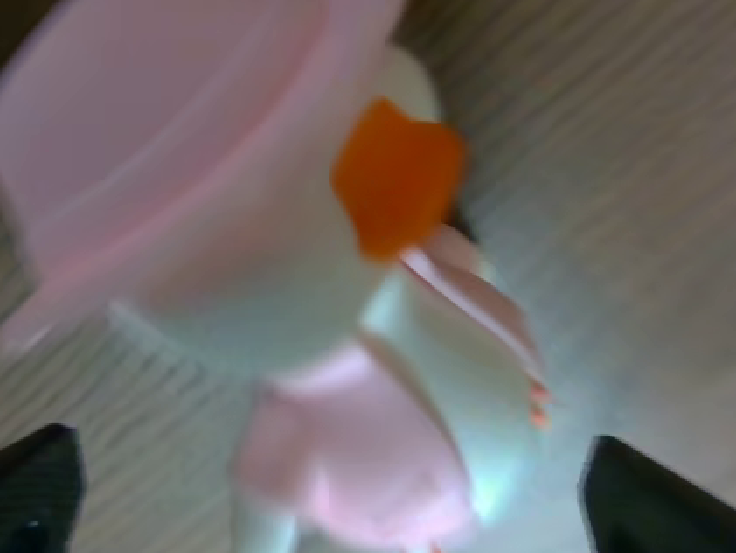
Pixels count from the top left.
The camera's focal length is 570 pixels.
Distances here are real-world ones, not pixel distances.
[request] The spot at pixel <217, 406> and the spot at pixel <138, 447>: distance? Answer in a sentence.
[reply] The distance separating the spot at pixel <217, 406> and the spot at pixel <138, 447> is roughly 2.3cm.
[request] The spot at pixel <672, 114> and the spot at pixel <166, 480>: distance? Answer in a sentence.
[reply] The distance separating the spot at pixel <672, 114> and the spot at pixel <166, 480> is roughly 14.2cm.
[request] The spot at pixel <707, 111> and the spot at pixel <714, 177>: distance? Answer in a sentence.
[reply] The distance separating the spot at pixel <707, 111> and the spot at pixel <714, 177> is roughly 1.6cm.
